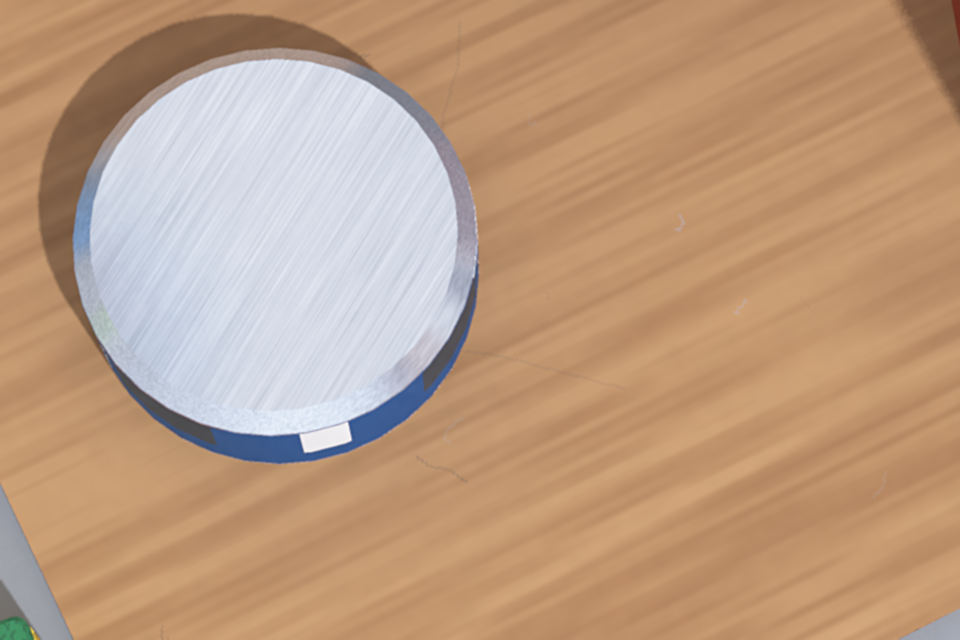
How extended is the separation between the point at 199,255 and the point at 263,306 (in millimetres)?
18

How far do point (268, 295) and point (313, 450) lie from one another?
0.04 metres

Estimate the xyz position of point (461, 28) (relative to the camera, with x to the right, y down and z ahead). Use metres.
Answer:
(-0.004, -0.065, 0.732)

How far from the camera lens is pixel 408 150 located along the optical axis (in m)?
0.69

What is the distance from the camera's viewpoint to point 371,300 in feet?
2.23

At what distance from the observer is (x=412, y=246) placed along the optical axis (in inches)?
26.84

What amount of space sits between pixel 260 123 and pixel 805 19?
0.13m

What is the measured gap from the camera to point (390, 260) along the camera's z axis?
681 mm

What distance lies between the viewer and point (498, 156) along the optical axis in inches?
28.50

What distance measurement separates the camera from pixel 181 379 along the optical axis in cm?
67.5

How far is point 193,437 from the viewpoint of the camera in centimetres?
69.5

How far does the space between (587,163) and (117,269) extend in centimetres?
11.1

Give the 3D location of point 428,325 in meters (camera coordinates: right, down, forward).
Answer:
(-0.011, 0.001, 0.677)

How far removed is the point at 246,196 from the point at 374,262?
3.1 cm

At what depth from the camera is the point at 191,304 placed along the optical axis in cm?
67.9

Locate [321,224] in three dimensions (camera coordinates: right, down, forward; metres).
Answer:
(-0.033, -0.020, 0.683)

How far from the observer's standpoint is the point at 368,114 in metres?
0.69

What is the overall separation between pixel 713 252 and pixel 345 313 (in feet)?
0.29
